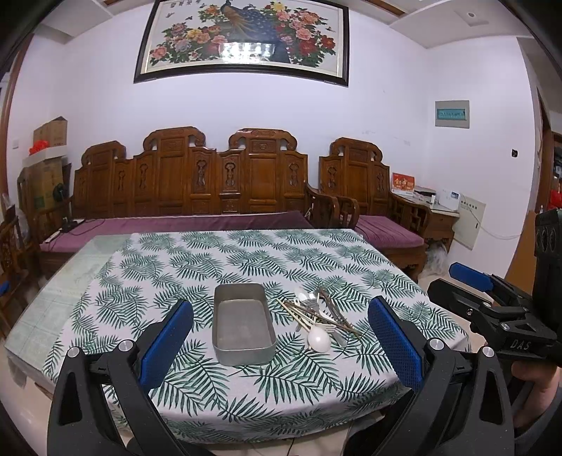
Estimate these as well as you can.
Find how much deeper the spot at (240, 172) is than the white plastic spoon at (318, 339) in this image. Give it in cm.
112.4 cm

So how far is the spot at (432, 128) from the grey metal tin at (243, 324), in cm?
248.8 cm

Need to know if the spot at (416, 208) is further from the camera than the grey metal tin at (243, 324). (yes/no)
yes

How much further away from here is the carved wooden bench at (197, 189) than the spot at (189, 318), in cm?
139.7 cm

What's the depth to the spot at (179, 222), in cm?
134.8 cm

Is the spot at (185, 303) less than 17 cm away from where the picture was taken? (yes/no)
yes

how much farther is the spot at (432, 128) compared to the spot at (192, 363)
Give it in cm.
130.5 cm

